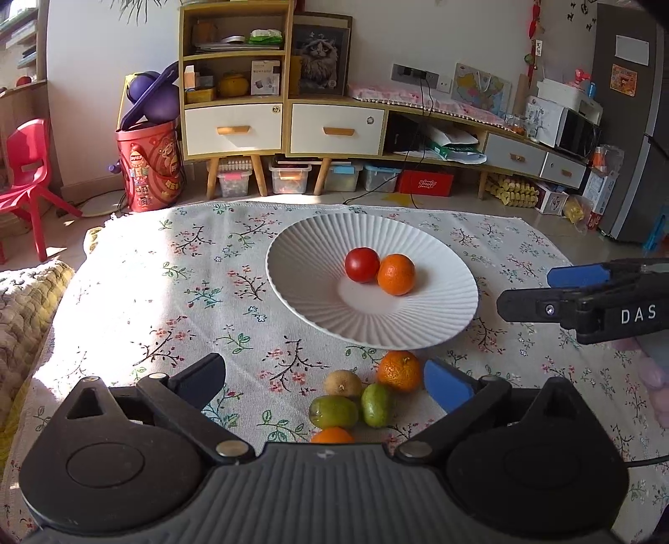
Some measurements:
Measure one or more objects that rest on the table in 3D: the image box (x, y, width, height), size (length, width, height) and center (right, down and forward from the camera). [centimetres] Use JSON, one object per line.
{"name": "green oval fruit", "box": [361, 383, 32, 45], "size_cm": [2.8, 2.1, 2.2], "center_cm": [3.0, 9.8, 20.8]}
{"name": "brown round fruit", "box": [323, 370, 40, 27], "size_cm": [2.8, 1.8, 1.8], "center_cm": [0.7, 8.6, 22.2]}

